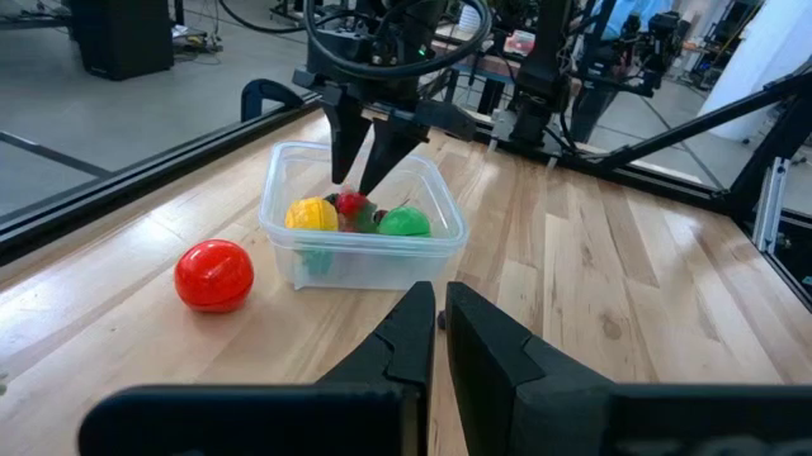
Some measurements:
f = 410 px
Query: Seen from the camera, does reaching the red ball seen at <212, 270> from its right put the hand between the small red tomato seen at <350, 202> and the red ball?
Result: yes
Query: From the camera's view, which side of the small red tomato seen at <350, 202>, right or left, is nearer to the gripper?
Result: right
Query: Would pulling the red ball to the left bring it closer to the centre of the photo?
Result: no
